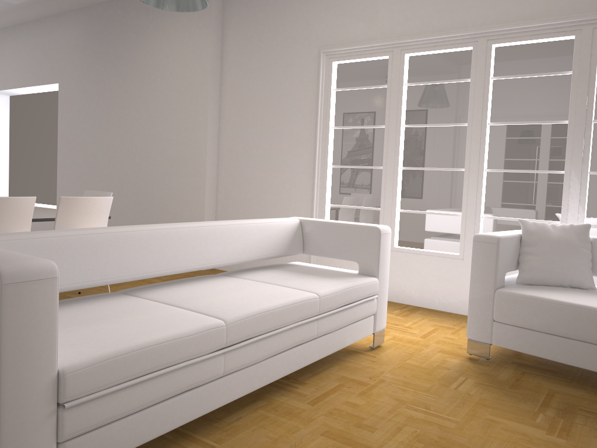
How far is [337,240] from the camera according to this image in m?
3.65

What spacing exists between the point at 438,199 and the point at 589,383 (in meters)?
2.09

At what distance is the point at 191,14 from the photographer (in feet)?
20.5

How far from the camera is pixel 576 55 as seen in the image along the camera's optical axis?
408cm

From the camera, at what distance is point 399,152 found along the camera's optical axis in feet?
16.3

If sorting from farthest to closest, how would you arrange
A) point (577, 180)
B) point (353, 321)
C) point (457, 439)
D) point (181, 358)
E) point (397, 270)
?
point (397, 270) → point (577, 180) → point (353, 321) → point (457, 439) → point (181, 358)

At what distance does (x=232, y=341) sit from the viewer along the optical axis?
2280mm

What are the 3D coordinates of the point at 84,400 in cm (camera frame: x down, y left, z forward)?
(61, 70, 169)

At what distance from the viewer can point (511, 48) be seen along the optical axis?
439 centimetres

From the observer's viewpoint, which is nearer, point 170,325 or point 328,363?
point 170,325

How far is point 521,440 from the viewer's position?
235 centimetres

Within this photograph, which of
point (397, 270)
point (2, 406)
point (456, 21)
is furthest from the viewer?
point (397, 270)

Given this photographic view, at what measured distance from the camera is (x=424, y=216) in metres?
4.87

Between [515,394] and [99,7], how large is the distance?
712 centimetres

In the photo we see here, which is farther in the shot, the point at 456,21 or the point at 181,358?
the point at 456,21

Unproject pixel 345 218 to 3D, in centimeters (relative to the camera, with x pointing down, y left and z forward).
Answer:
(5, -49, 536)

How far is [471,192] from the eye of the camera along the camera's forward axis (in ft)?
15.0

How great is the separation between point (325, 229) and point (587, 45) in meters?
2.52

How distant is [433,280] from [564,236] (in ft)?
4.85

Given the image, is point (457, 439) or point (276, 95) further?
point (276, 95)

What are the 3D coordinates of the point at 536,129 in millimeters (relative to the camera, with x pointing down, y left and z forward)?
(-693, -1976, 4298)

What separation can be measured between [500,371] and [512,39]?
274 cm

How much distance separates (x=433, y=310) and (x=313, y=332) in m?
2.27
